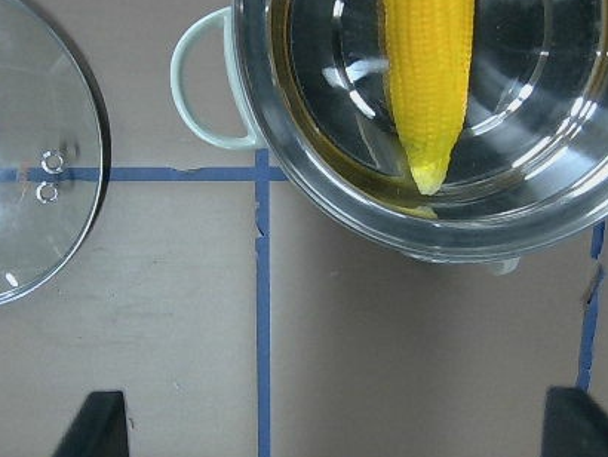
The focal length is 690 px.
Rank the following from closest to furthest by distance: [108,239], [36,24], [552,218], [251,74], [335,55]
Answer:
[251,74]
[552,218]
[335,55]
[36,24]
[108,239]

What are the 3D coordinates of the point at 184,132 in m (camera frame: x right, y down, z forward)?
(-0.083, -0.067, 0.482)

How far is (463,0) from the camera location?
0.37m

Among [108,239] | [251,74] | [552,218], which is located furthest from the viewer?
[108,239]

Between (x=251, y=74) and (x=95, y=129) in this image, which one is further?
(x=95, y=129)

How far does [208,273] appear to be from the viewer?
0.51 meters

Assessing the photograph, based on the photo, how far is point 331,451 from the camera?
1.765 ft

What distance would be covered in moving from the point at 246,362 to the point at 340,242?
0.12 metres

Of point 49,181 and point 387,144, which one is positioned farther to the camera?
point 49,181

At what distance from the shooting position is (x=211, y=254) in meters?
0.50

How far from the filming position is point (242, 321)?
514mm

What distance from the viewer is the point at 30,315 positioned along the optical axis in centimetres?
51.2

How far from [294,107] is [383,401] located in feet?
0.85

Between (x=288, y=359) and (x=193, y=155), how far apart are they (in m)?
0.17

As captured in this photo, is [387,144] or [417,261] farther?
[417,261]

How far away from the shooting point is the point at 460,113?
397mm

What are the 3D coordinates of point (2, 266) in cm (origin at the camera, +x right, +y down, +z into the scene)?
(-22.2, 2.8, 50.3)

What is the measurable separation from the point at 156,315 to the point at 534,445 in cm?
30.6

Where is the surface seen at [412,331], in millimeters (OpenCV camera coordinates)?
(81, 76, 516)

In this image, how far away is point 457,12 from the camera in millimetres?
372

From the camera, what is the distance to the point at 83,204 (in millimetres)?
493

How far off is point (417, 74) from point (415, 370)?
0.24 meters

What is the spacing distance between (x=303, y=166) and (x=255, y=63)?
5.6 centimetres
